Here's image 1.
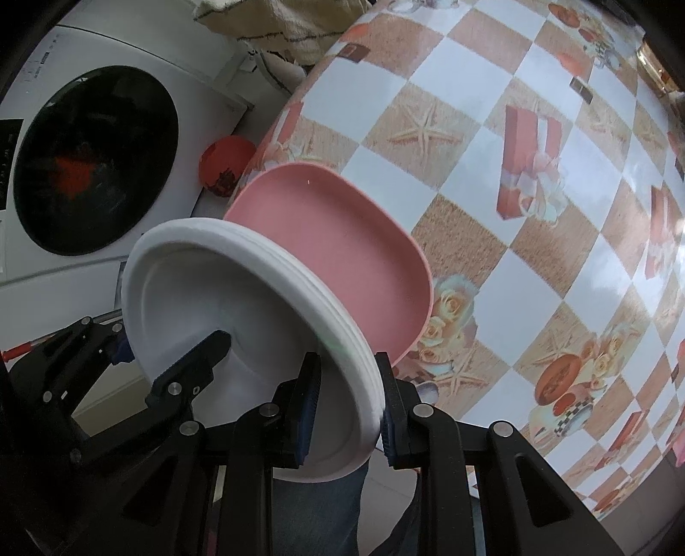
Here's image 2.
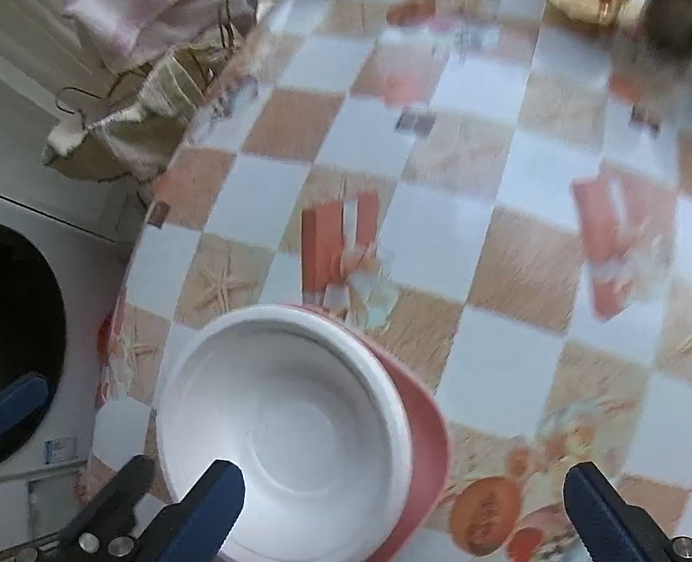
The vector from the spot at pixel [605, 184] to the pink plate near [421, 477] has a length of 251 mm.
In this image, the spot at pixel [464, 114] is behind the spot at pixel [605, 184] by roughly 36 mm.
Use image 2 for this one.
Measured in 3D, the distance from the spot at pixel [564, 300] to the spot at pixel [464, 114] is 160 mm.
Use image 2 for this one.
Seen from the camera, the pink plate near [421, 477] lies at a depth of 225 mm.
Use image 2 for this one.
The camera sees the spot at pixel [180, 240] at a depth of 309 mm.
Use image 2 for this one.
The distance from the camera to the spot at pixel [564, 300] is 230 mm.
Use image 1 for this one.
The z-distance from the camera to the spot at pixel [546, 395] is 174 mm.
